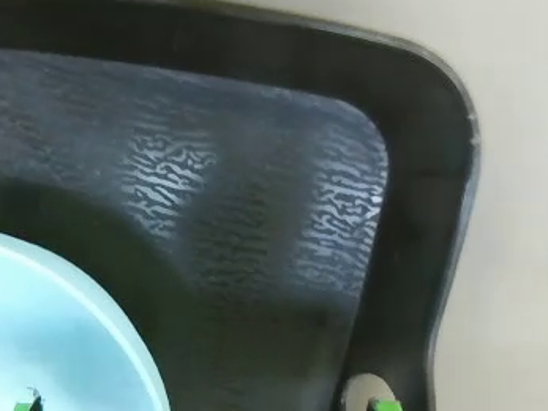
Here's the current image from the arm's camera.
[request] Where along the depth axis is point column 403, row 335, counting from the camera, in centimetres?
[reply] 17.3cm
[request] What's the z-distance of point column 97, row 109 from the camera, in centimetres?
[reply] 17.2cm
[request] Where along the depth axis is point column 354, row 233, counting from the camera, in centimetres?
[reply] 18.5cm
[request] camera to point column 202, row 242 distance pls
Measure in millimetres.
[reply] 182mm
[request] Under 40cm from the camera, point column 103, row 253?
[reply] yes
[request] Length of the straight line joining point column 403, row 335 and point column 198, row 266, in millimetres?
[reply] 69mm
